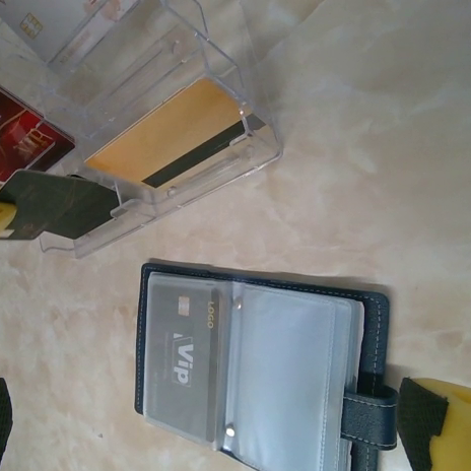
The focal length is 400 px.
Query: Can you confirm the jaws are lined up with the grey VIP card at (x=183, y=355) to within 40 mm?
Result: No
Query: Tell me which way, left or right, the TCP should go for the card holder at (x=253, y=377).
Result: Right
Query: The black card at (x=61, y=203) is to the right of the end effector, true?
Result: No
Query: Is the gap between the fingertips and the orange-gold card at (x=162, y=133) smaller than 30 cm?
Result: Yes
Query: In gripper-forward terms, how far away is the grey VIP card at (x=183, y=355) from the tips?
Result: Approximately 11.9 cm
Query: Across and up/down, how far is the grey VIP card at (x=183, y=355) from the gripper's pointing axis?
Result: 1.1 cm to the left; 9.0 cm down
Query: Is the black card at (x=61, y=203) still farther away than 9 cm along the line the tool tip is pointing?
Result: Yes
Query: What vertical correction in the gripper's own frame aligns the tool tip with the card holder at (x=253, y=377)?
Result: 7.9 cm down
